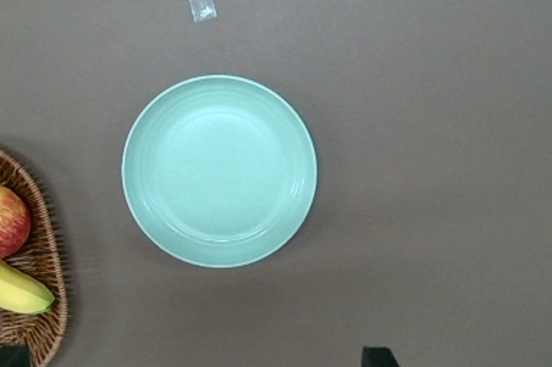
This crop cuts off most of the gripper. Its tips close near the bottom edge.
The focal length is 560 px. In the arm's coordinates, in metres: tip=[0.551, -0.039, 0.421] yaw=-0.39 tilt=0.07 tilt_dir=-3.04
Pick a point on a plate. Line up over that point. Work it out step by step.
Plate: at (218, 170)
Where the gripper would land: (249, 157)
Error right in the picture ≈ -0.032 m
Error up in the picture ≈ -0.013 m
Picture right, in the arm's axes = (cos(yaw), sin(yaw)) = (cos(-0.39), sin(-0.39)) = (0.925, -0.380)
Picture up, in the arm's axes = (-sin(yaw), cos(yaw)) = (0.380, 0.925)
Move = error right × picture right + error up × picture up = -0.032 × (0.925, -0.380) + (-0.013) × (0.380, 0.925) = (-0.035, 0.000) m
Goal = tip + move = (0.551, -0.039) + (-0.035, 0.000) = (0.516, -0.039) m
Length of the move = √((-0.035)² + 0.000²) = 0.035 m
Lined up before the move (within 0.02 m)? 0.035 ≥ 0.02, so no
